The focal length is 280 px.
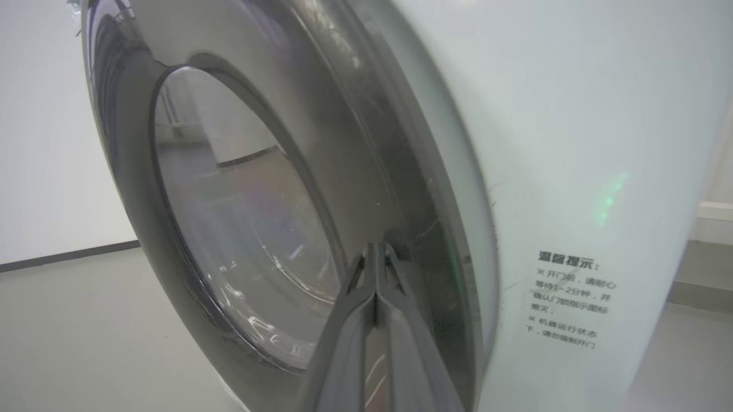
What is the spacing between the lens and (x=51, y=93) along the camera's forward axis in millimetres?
867
